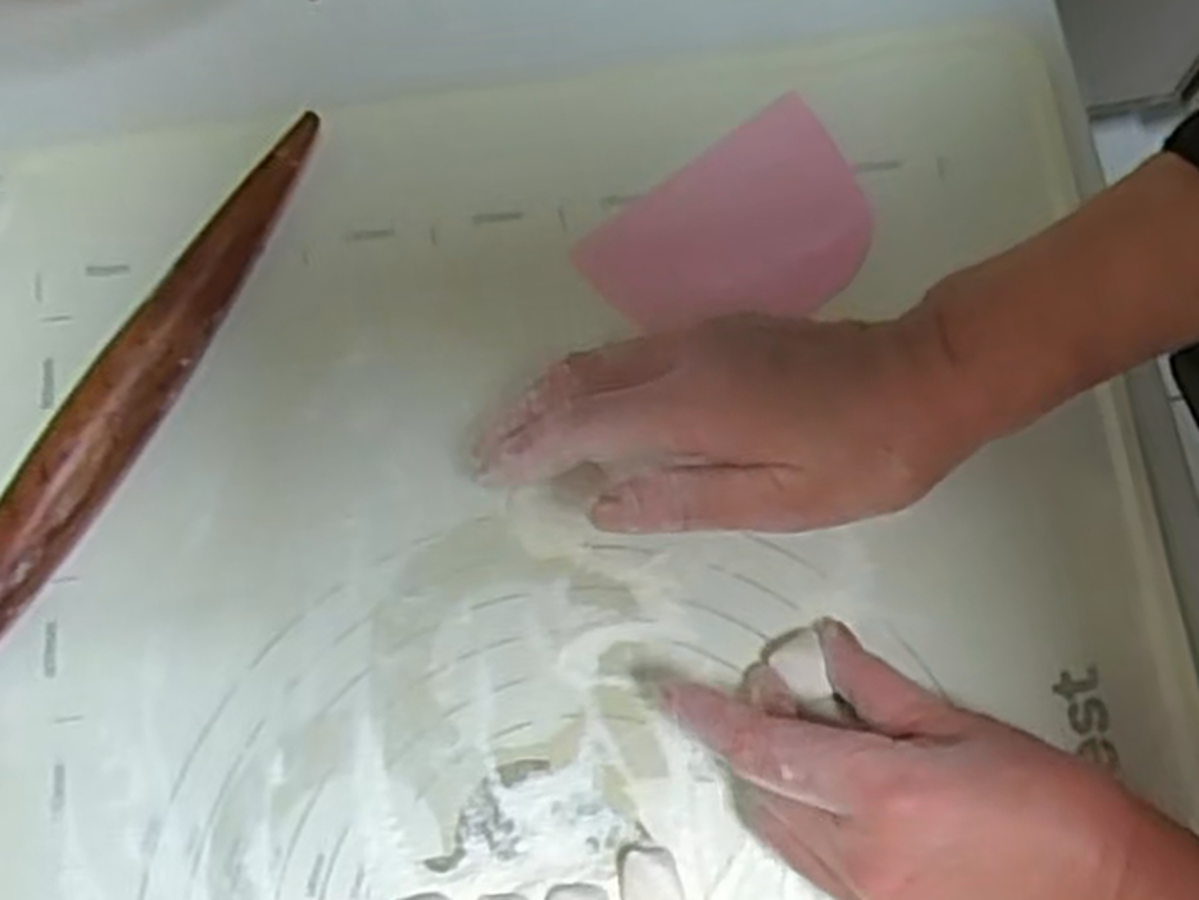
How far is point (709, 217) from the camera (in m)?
0.465
